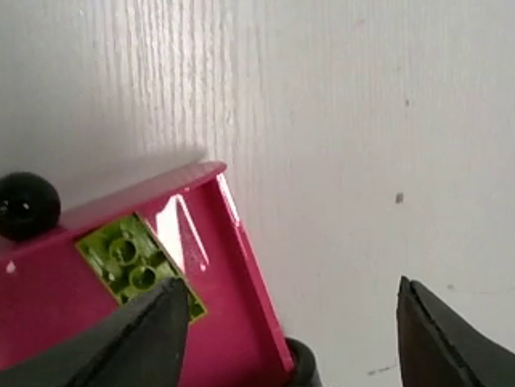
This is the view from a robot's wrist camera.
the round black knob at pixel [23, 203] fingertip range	7 inches
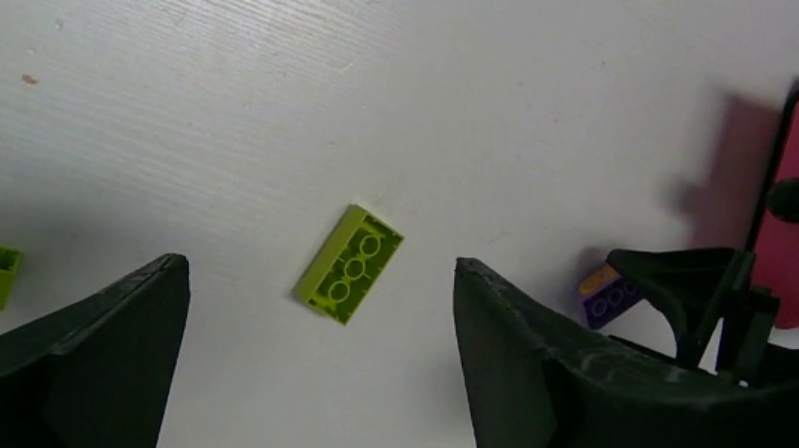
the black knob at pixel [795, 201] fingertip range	15 inches
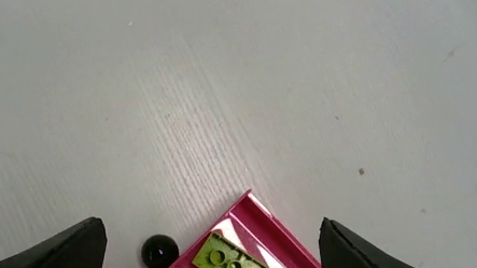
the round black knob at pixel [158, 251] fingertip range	8 inches
